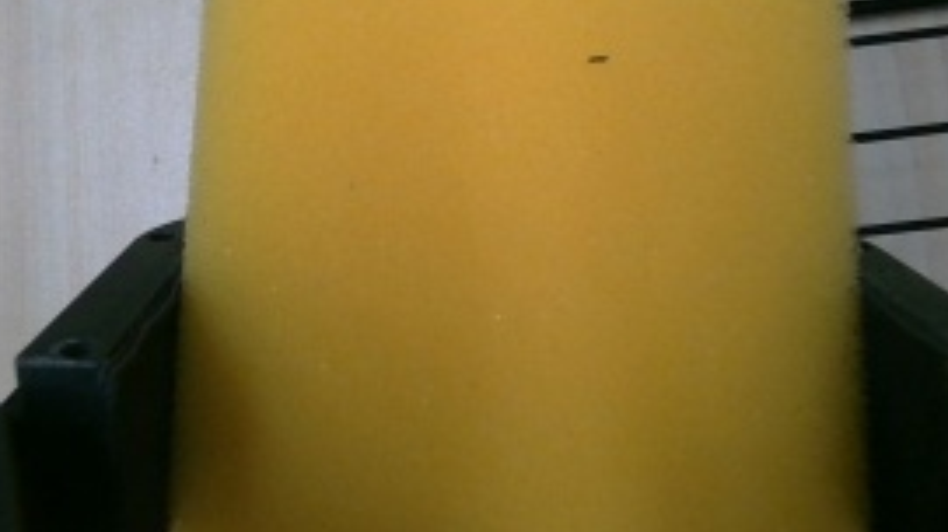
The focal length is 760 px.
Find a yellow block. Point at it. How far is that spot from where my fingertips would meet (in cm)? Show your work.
Where the fingertips would meet: pixel (478, 247), depth: about 11.2 cm
Yellow block: pixel (519, 369), depth: about 7.4 cm
Ahead = object depth - fingertip depth = 7.4 - 11.2 = -3.8 cm
Right of the fingertips: about 0.1 cm
Down from the fingertips: about 1.0 cm
Distance = sqrt(ahead^2 + right^2 + down^2) = sqrt((-3.8)^2 + 0.1^2 + 1.0^2) = 3.9 cm
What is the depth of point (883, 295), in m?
0.08
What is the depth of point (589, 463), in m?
0.07
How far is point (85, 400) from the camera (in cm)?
6.2
